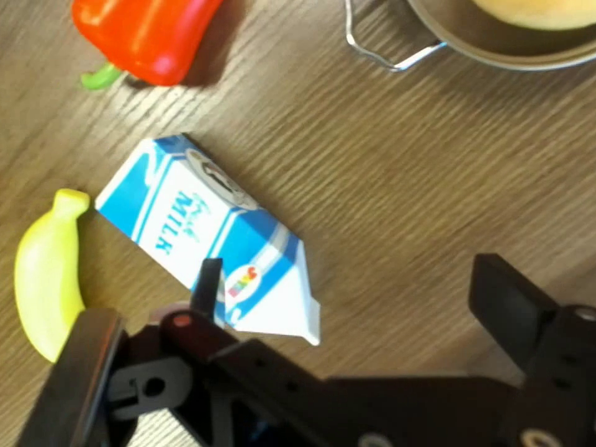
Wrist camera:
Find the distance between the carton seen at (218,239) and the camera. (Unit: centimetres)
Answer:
About 18.0 centimetres
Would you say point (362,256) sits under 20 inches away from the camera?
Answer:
Yes
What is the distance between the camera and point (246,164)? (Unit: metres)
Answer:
About 0.216 metres
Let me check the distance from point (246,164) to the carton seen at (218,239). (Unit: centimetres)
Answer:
About 5.1 centimetres
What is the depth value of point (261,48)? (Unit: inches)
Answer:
About 8.0 inches
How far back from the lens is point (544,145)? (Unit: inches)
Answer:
About 7.9 inches
